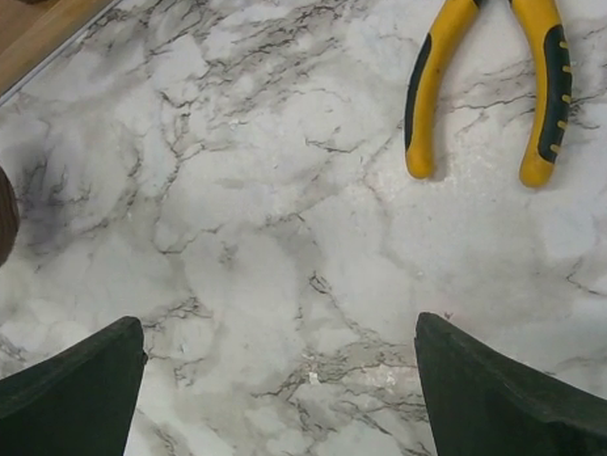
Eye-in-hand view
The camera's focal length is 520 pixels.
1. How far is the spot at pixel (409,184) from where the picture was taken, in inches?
That's 9.5 inches.
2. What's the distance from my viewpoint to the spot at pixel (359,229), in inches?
Roughly 10.0 inches from the viewpoint.
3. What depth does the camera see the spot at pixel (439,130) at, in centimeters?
Its depth is about 23.2 centimeters.
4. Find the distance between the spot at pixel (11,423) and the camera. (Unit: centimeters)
Somewhere near 8.0 centimeters.
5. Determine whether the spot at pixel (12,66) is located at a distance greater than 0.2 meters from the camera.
yes
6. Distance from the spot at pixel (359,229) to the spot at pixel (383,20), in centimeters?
Around 9.9 centimeters.
